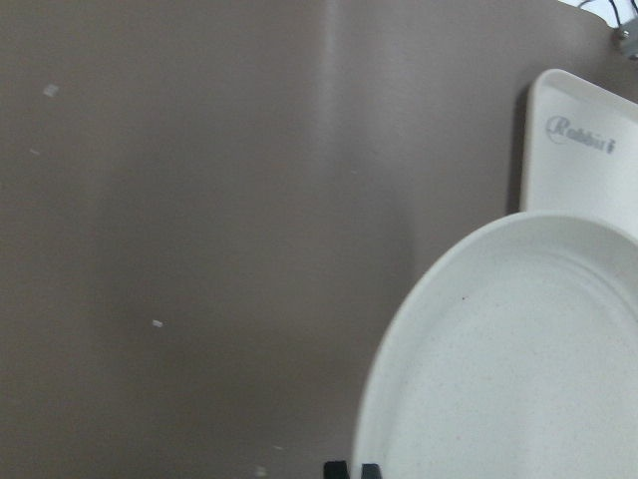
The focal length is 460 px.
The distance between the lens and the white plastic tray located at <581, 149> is 42 cm.
